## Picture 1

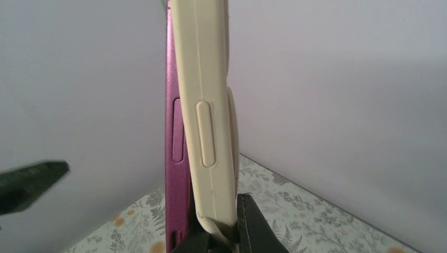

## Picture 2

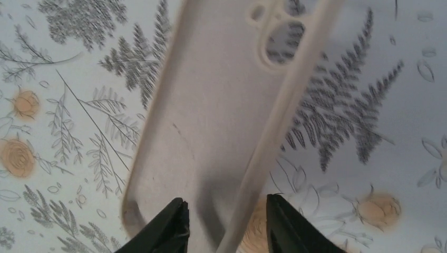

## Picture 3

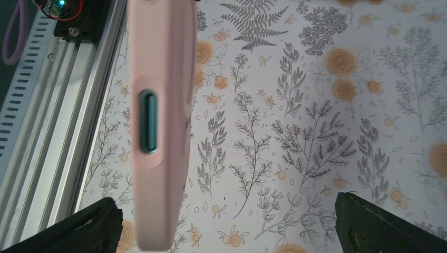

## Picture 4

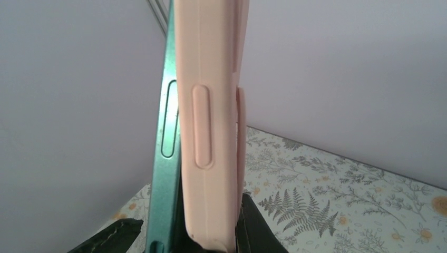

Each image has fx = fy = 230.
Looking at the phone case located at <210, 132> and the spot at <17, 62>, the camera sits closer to the phone case located at <210, 132>.
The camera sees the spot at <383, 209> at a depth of 40 centimeters.
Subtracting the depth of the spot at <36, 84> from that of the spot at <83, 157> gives 10 centimeters.
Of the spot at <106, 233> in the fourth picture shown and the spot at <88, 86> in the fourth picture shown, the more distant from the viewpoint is the spot at <88, 86> in the fourth picture shown.
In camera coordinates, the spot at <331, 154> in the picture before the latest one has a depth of 27 centimeters.
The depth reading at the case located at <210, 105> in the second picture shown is 12 centimeters.
